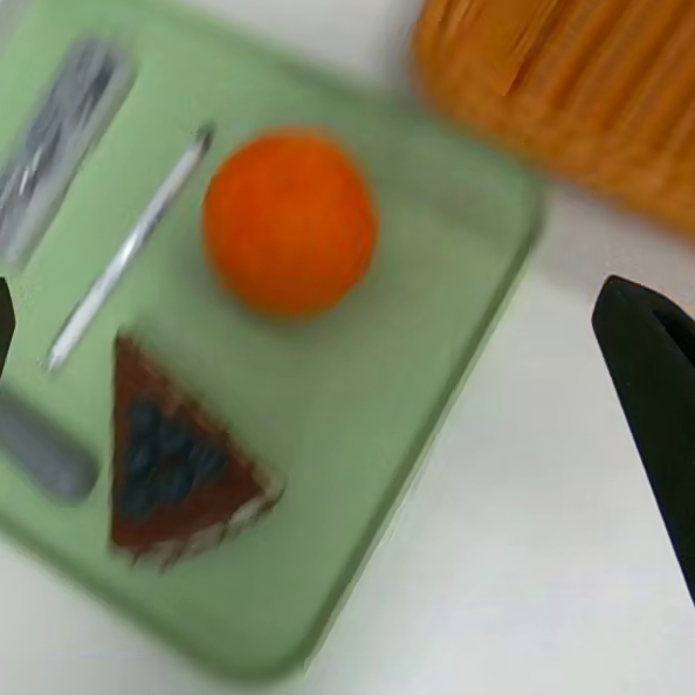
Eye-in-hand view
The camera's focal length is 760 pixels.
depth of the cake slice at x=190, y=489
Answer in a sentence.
From the lens, the cake slice at x=190, y=489 is about 30.1 centimeters away.
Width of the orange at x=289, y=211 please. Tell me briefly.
Measured across, the orange at x=289, y=211 comes to 7.2 centimeters.
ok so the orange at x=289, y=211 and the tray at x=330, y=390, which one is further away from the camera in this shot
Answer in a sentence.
Comparing the orange at x=289, y=211 with the tray at x=330, y=390, the object at greater depth is the tray.
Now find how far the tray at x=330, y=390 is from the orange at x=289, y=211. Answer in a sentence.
The distance separating the orange at x=289, y=211 and the tray at x=330, y=390 is roughly 9.3 centimeters.
